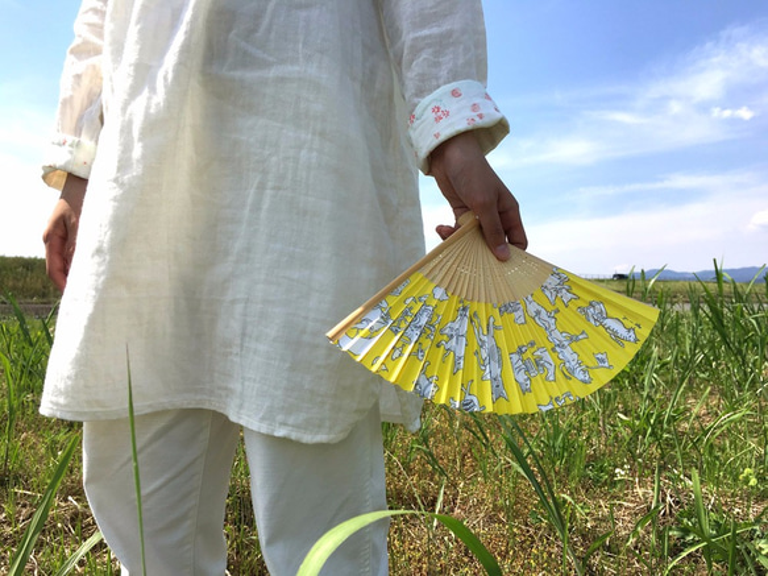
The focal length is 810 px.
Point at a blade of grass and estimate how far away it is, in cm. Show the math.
Pixel: (41, 512)
Edge pixels: (12, 575), (77, 435)
Size in the image = √((77 − 12)² + (575 − 435)²) = 154 px
Physical size ≈ 15.3 cm
Distance = focal length × physical size / size in the image = 810 × 15.3 / 154 = 80.5 cm
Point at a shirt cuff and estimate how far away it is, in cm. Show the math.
Pixel: (456, 119)
Edge pixels: (409, 132), (497, 107)
Size in the image = √((497 − 409)² + (132 − 107)²) = 91 px
Physical size ≈ 10.7 cm
Distance = focal length × physical size / size in the image = 810 × 10.7 / 91 = 95.2 cm
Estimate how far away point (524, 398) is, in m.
0.929
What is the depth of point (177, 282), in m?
1.004
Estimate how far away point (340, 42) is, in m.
0.975
